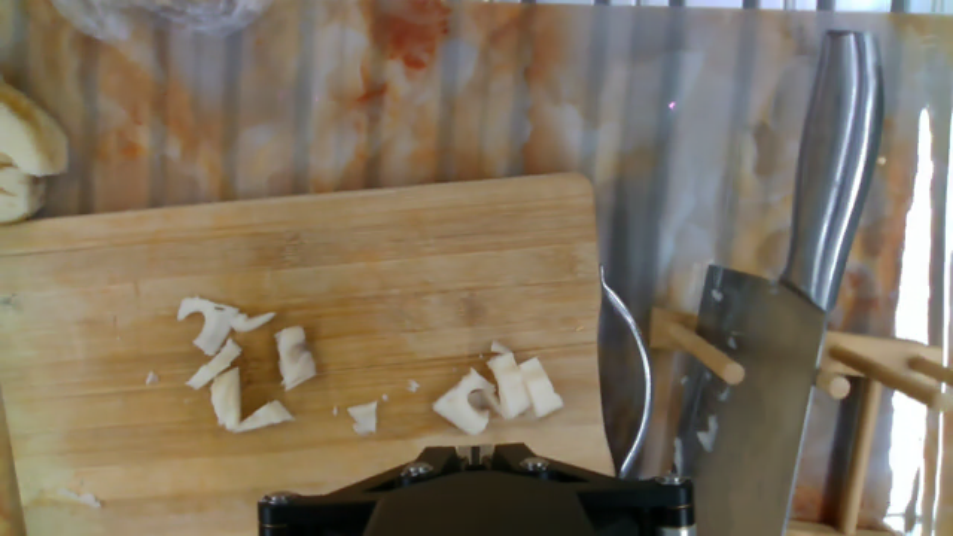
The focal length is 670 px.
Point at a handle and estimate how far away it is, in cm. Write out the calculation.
Location: (845, 110)
Endpoints: (809, 298), (861, 33)
Size in pixels = sqrt((861 - 809)**2 + (298 - 33)**2) = 270 px
True size ~ 11.2 cm
Depth = focal length * true size / size in pixels = 670 * 11.2 / 270 = 27.8 cm
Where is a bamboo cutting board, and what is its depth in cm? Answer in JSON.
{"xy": [414, 273], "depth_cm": 36.7}
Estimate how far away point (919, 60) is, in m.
0.366
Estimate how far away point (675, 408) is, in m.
0.388
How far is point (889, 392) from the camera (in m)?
0.385
